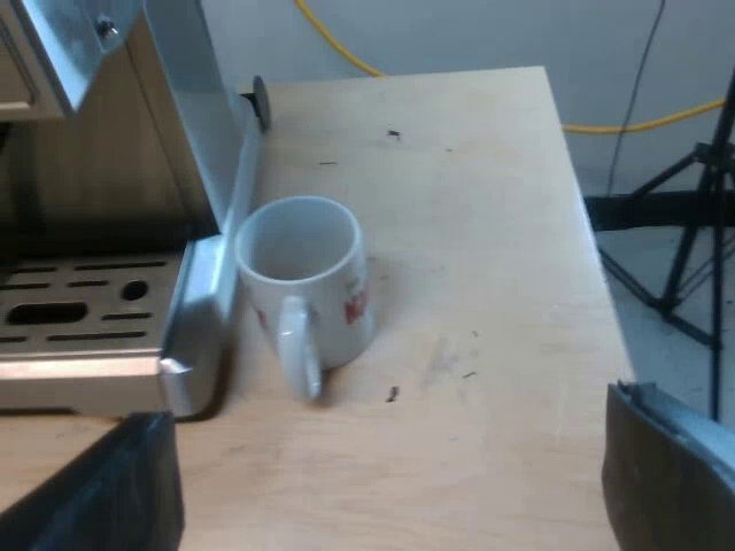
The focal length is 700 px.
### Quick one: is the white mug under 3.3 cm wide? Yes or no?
No.

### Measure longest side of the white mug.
12.2 cm.

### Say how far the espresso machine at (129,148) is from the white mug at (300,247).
13.1 cm.

